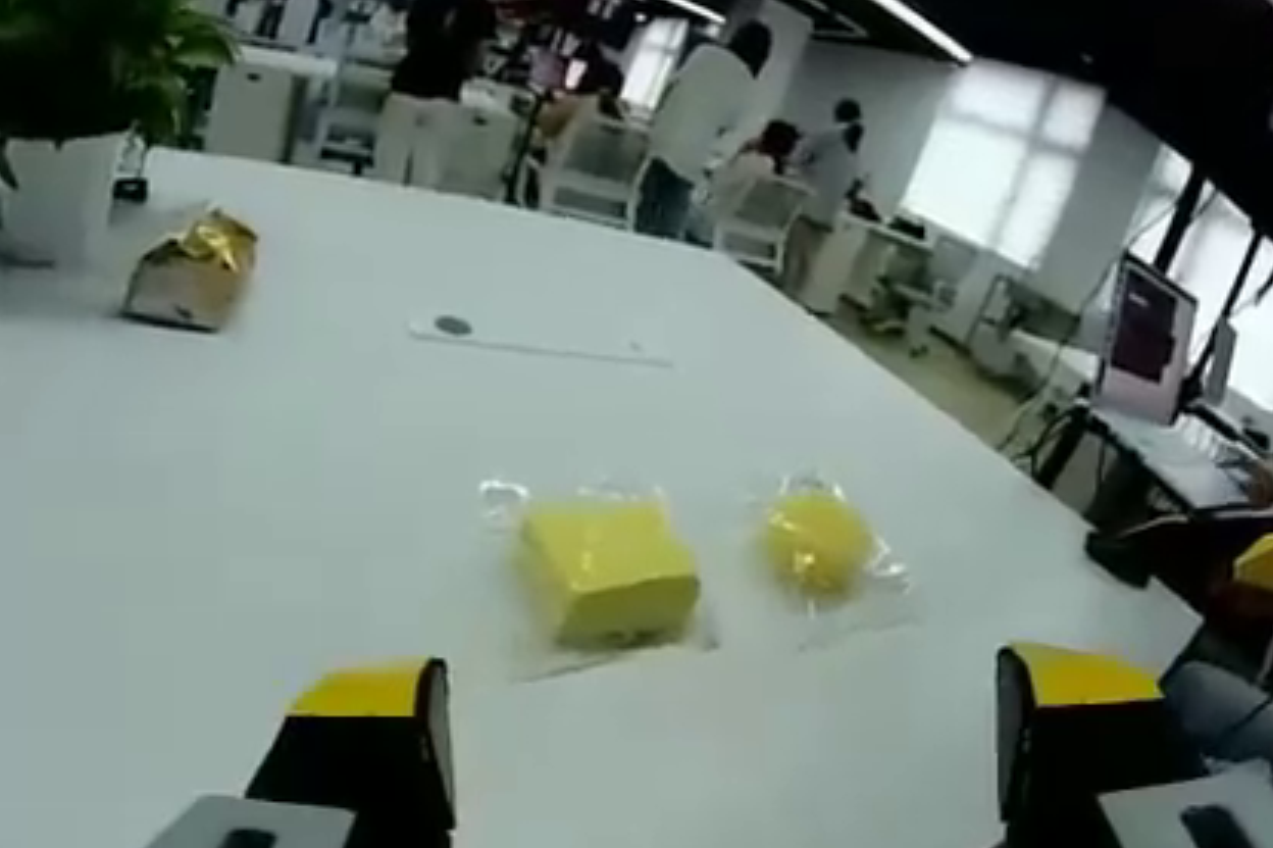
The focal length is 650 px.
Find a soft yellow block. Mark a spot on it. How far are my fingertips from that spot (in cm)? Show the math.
Where the fingertips would meet: at (712, 613), depth: about 12.4 cm
Soft yellow block: at (613, 577), depth: about 31.9 cm
Forward = object depth - fingertip depth = 31.9 - 12.4 = 19.5 cm
Right of the fingertips: about -5.5 cm
Down from the fingertips: about 6.0 cm
Distance = sqrt(forward^2 + right^2 + down^2) = sqrt(19.5^2 + (-5.5)^2 + 6.0^2) = 21.1 cm
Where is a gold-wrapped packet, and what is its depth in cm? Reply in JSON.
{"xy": [194, 277], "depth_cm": 39.0}
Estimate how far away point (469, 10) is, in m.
2.404
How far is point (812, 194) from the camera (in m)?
3.274
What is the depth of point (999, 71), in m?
5.289
